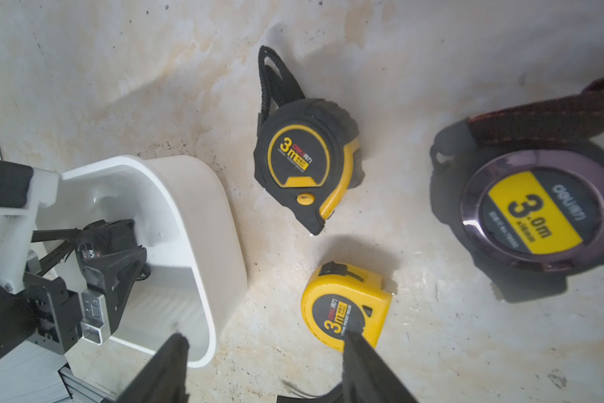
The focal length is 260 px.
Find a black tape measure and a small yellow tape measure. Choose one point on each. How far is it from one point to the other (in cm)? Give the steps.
Black tape measure: at (307, 152), depth ≈ 14.8 cm
Small yellow tape measure: at (346, 301), depth ≈ 17.4 cm
Difference across the image ≈ 9.3 cm
Depth difference = 17.4 - 14.8 = 2.6 cm
Straight-line distance = √(difference across the image² + depth difference²) = √(9.3² + 2.6²) = 9.7 cm
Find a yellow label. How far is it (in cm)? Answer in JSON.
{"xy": [534, 216], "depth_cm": 10.6}
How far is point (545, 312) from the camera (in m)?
0.14
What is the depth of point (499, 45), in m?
0.12
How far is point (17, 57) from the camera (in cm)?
33.9
